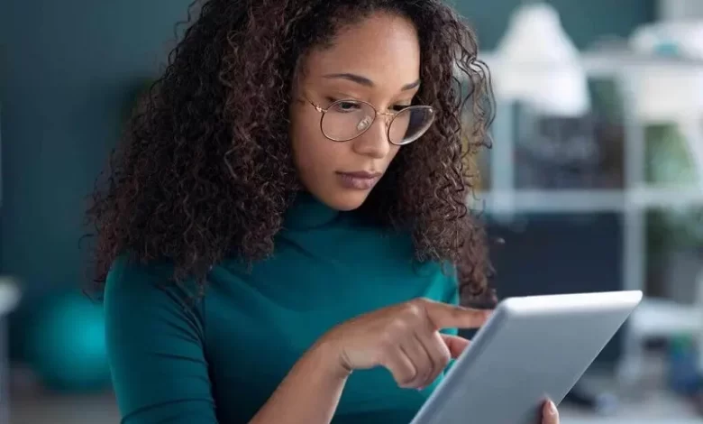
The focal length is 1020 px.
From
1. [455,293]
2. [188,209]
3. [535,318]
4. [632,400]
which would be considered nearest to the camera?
[535,318]

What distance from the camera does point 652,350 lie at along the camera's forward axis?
16.5 feet

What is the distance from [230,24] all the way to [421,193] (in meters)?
0.32

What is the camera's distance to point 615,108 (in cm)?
478

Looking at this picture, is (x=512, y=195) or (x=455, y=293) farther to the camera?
(x=512, y=195)

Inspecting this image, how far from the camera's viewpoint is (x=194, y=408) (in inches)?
39.4

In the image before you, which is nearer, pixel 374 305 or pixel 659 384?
pixel 374 305

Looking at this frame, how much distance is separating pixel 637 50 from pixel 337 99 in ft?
7.89

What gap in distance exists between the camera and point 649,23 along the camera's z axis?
5270 mm

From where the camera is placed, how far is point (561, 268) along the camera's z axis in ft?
13.7

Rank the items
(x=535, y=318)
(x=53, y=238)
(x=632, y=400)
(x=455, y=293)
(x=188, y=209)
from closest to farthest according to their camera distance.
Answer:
(x=535, y=318) → (x=188, y=209) → (x=455, y=293) → (x=632, y=400) → (x=53, y=238)

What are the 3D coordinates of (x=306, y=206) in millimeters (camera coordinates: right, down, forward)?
(-52, -7, 1181)

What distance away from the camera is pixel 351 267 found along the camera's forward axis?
1208 mm

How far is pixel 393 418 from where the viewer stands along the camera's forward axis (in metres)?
1.16

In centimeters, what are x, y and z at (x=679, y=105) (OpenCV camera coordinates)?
(114, -37, 356)

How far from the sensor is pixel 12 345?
4930 millimetres

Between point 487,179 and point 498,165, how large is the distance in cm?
9

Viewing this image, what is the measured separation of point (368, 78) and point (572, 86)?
2.86 meters

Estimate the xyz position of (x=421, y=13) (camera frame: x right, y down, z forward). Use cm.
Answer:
(8, -22, 114)

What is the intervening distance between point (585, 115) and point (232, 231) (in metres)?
3.37

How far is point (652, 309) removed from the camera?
4238mm

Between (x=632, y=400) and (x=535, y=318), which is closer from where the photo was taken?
(x=535, y=318)

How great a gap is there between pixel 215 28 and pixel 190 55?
44 mm
